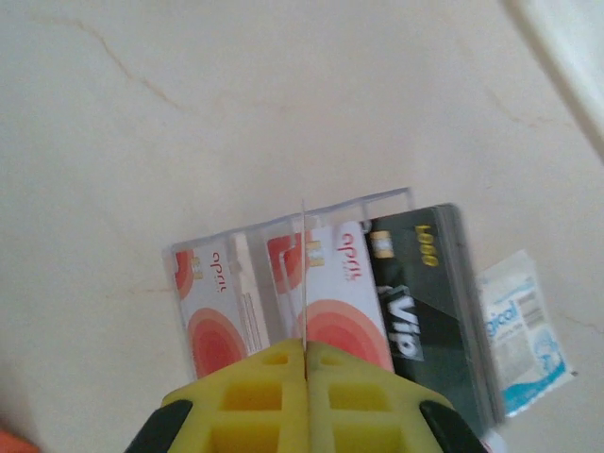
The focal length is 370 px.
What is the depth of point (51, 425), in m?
0.19
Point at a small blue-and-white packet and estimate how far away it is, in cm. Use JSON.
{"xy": [524, 331], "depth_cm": 28.6}
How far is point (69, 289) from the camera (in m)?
0.20
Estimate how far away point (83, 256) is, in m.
0.20
